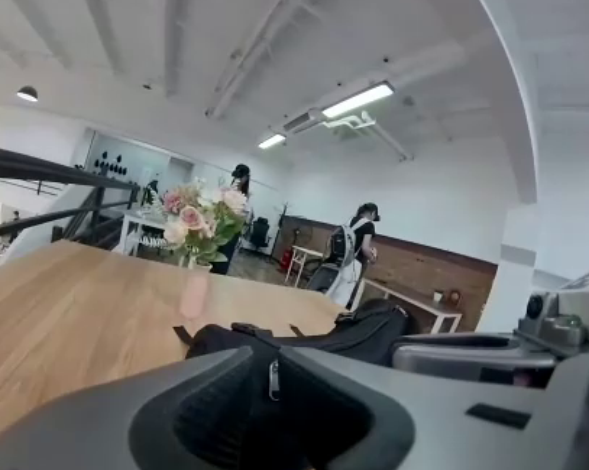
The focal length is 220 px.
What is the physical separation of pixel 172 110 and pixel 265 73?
9.999 feet

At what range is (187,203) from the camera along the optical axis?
34.4 centimetres

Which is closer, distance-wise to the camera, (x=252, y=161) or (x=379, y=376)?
(x=379, y=376)

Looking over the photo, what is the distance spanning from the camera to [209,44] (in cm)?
280.0

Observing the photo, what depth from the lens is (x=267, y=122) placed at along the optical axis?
5042 mm

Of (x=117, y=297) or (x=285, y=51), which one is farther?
(x=285, y=51)

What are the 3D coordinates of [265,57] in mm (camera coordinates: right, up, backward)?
(-365, 2810, -2896)

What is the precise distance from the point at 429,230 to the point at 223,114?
5410 mm

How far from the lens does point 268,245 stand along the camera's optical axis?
5.848 m

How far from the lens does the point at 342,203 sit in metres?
4.456

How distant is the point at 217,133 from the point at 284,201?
2.674 meters

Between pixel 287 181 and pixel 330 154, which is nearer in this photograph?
pixel 330 154

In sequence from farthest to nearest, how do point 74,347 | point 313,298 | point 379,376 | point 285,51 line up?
point 285,51
point 313,298
point 74,347
point 379,376

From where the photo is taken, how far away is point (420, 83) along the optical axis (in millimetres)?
2295

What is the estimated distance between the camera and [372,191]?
3.933 metres

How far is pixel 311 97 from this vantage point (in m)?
3.635

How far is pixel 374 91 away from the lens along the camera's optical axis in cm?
230.8

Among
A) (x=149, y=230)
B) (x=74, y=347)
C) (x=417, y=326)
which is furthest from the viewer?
(x=149, y=230)

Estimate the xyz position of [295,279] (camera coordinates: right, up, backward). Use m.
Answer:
(0.039, -0.908, -4.376)

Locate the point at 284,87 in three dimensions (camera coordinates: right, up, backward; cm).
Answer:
(-11.6, 269.5, -358.7)

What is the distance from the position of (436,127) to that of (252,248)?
15.510 feet

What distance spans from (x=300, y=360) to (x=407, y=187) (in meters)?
3.894

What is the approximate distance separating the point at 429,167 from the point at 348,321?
11.889 feet
